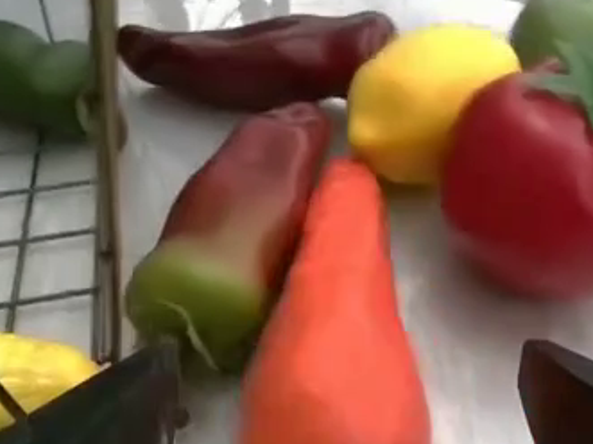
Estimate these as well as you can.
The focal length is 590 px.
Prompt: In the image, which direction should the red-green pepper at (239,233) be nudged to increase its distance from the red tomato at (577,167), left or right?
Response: left

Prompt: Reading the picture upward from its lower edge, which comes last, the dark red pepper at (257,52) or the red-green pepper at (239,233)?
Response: the dark red pepper

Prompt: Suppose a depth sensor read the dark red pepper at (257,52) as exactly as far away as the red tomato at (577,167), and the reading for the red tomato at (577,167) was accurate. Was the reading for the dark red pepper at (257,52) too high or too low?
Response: too low

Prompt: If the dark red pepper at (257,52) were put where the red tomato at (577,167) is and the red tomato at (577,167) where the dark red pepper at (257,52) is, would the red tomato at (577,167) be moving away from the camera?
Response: yes

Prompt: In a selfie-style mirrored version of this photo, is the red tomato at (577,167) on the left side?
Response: yes

